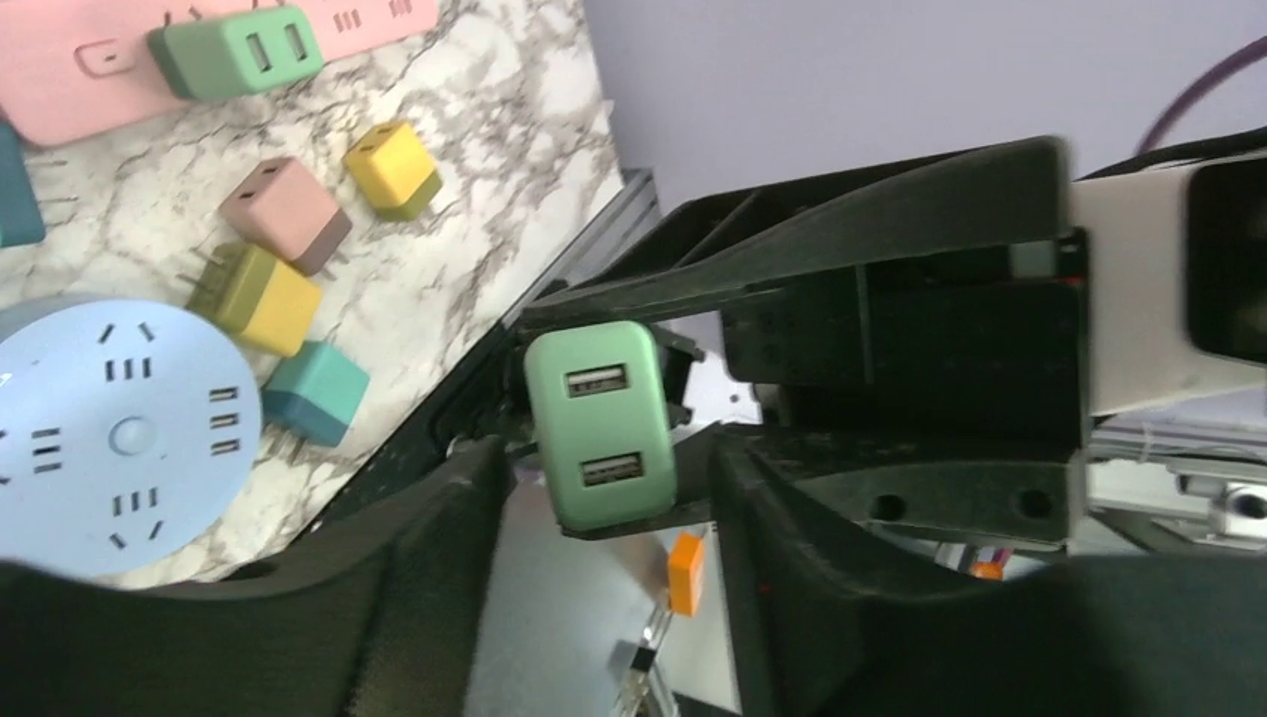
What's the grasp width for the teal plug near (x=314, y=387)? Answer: 1.8 in
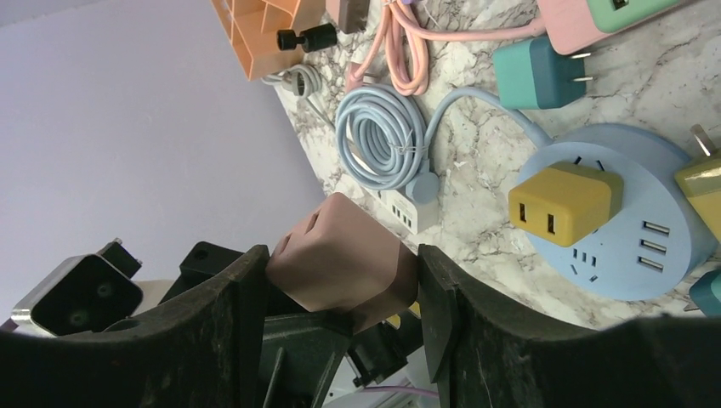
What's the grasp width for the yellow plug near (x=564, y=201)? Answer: 2.2 in
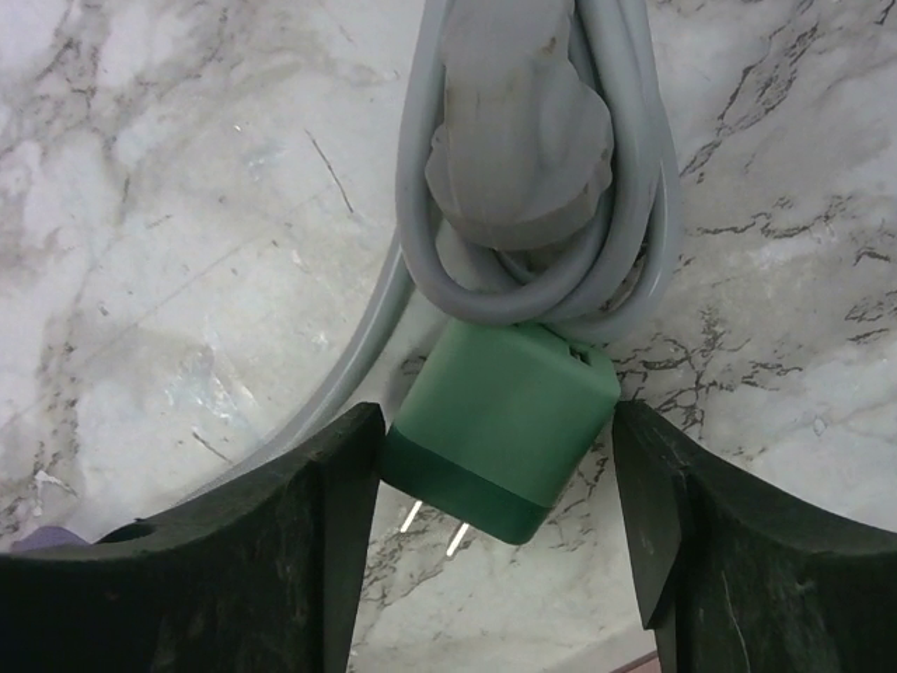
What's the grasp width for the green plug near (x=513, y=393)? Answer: 1.5 in
